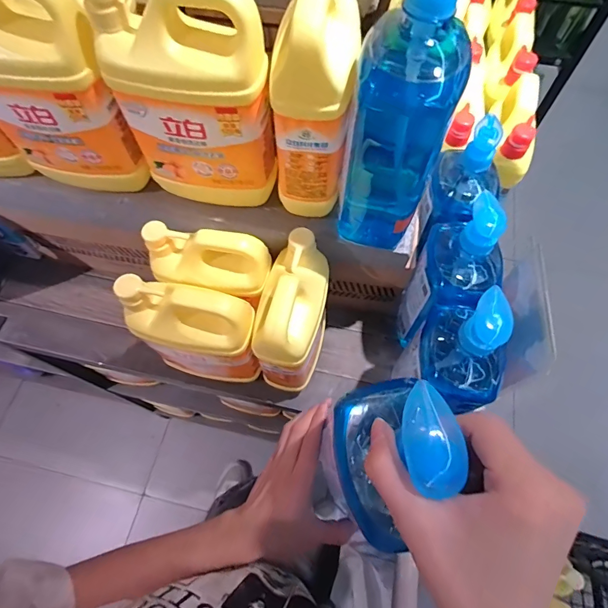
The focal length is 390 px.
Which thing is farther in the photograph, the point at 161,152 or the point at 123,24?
the point at 161,152

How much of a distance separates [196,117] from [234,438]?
1.30m

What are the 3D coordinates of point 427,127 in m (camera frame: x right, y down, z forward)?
(0.112, -0.160, 0.351)

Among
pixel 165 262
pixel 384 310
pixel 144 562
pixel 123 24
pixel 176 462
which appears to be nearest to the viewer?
pixel 123 24

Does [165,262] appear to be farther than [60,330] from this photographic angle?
No

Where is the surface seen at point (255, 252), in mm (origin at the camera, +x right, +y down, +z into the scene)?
(-56, -60, 446)

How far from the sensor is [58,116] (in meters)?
0.38

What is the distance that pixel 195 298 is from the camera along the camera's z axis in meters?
0.40

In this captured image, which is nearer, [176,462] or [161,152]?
[161,152]

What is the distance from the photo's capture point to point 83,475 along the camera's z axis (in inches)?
57.74

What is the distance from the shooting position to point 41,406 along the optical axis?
1.47 m

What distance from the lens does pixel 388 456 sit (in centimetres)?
20.8

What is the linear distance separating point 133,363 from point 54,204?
258 millimetres

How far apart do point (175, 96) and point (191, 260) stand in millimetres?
175

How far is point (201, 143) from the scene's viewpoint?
38.5 centimetres

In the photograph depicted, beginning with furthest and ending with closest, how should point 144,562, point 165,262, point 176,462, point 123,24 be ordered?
point 176,462 → point 165,262 → point 144,562 → point 123,24

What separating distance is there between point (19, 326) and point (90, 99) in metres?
0.46

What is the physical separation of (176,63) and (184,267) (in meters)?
0.21

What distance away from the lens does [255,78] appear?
0.34 metres

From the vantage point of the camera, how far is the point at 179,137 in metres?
0.39

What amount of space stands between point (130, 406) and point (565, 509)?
4.972 feet

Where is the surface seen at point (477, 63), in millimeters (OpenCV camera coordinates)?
(264, -366, 586)

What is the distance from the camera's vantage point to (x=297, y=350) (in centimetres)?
42.0
